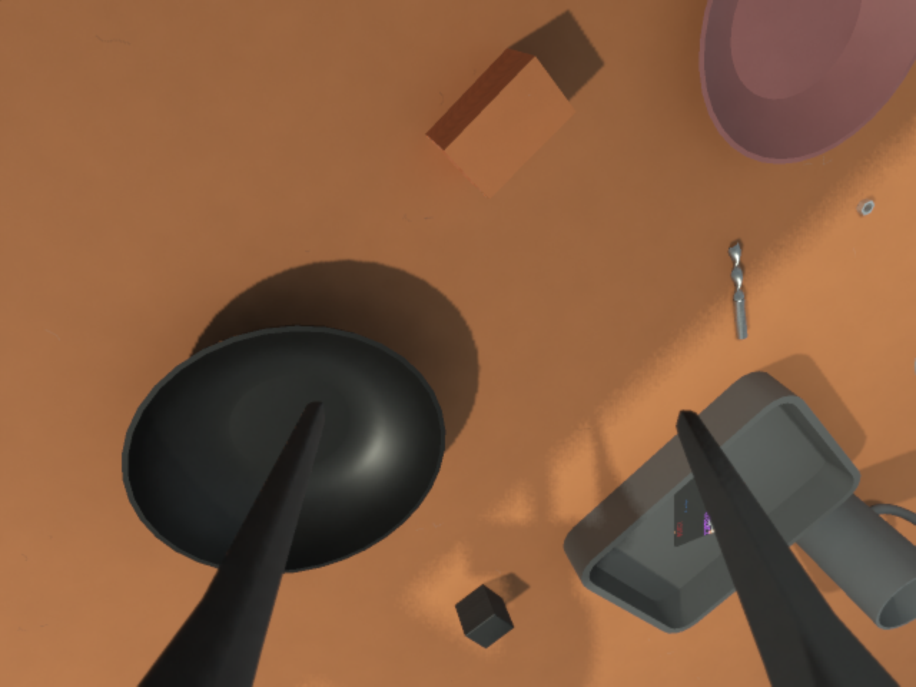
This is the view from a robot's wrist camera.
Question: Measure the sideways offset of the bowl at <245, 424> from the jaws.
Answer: Left 5.7 inches.

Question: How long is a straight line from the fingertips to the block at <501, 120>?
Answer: 7.6 inches.

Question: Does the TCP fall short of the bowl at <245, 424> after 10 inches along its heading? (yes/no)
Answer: No.

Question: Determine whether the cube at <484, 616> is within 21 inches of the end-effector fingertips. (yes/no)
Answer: Yes.

